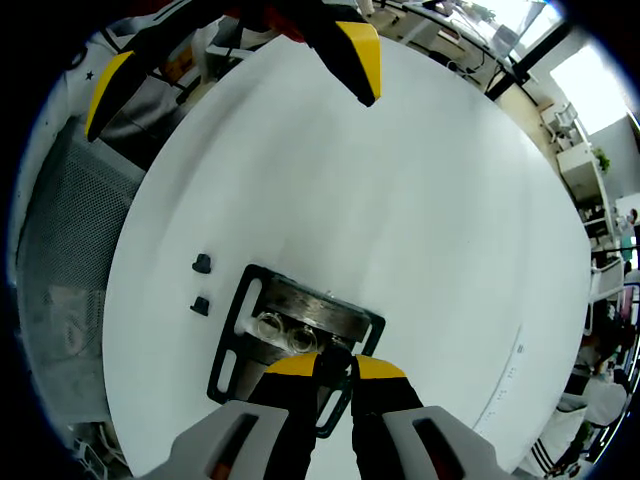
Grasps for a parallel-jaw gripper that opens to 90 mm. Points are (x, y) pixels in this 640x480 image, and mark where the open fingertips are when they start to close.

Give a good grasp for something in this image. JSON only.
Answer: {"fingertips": [[177, 262], [234, 266]]}

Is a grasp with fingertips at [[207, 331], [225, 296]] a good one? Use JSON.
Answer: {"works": false, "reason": "slips"}

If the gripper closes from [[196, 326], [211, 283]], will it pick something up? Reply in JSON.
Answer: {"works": true}

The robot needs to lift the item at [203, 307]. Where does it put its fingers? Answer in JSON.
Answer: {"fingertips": [[187, 308], [217, 303]]}

